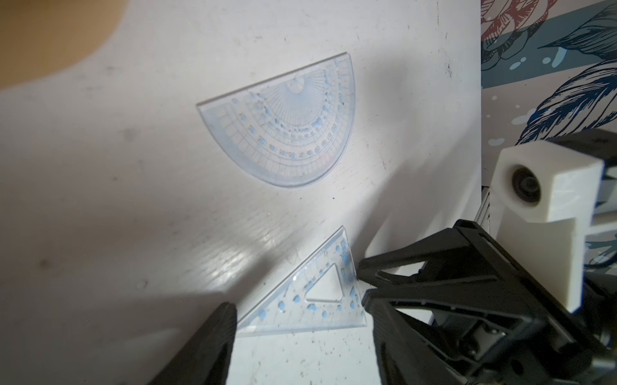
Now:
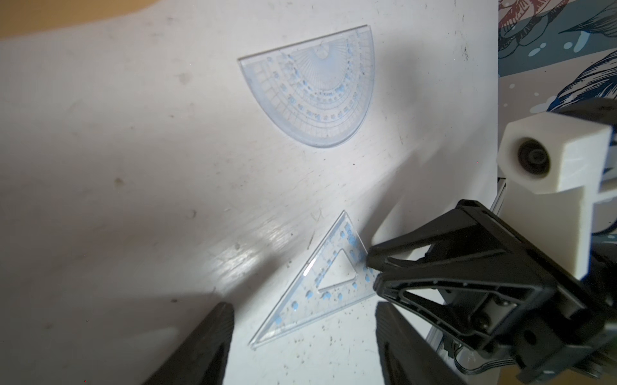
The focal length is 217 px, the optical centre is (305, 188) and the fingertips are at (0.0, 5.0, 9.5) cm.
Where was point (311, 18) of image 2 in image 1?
[284, 51]
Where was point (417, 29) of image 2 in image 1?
[400, 51]
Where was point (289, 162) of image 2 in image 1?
[262, 206]
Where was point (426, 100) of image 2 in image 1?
[410, 122]
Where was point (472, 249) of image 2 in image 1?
[464, 271]
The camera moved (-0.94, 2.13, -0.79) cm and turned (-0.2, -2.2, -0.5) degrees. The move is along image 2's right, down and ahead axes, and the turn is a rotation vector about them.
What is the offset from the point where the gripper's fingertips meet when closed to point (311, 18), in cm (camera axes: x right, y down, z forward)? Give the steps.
Match in image 1: (284, 51)
Lens distortion: small
With the camera's turn undone = (284, 51) rotated by (0.2, 2.2, 0.5) degrees = (294, 50)
Shift in y = 50 - 18 = 32 px
Pixels from centre = 50 - 188 = -138 px
Depth = (focal length * move down - pixels from centre * move ahead) / shift = (217 * 2.13 - (-138) * (-0.79)) / 32 = (462.21 - 109.02) / 32 = 353.19 / 32 = 11.0 cm
Right of the camera ~ 0.3 cm
Down from the camera ~ -8.1 cm
Offset = (right, down, depth) - fingertips = (0.3, -8.1, 11.0) - (0.0, 5.0, 9.5) = (0.3, -13.1, 1.5) cm
If I closed now, would that point be between the fingertips? no
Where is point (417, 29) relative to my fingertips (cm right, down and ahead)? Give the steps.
Match in image 1: (400, 51)
Lens distortion: small
With the camera's turn undone = (400, 51) rotated by (0.2, 2.2, 0.5) degrees = (412, 48)
Shift in y = 48 - 29 = 19 px
Pixels from centre = 48 - 188 = -140 px
Depth = (focal length * move down - pixels from centre * move ahead) / shift = (217 * 2.13 - (-140) * (-0.79)) / 19 = (462.21 - 110.6) / 19 = 351.61 / 19 = 18.5 cm
Right of the camera ~ 9.7 cm
Down from the camera ~ -12.8 cm
Offset = (right, down, depth) - fingertips = (9.7, -12.8, 18.5) - (0.0, 5.0, 9.5) = (9.7, -17.8, 9.0) cm
If I closed now, would that point be between the fingertips? no
